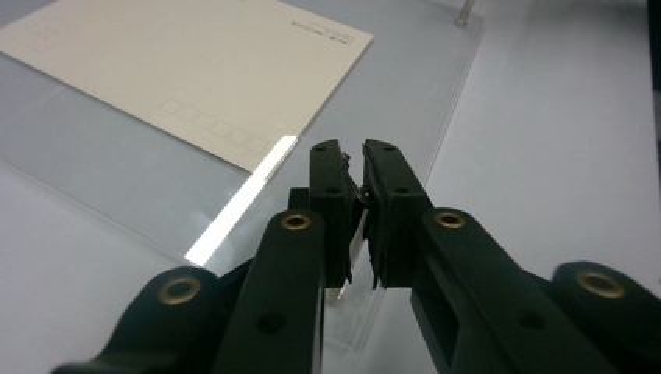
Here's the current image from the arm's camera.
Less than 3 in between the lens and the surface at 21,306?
nope
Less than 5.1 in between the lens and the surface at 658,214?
nope
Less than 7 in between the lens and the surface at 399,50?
nope
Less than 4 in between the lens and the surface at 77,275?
nope
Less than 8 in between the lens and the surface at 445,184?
yep
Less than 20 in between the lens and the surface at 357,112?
yep
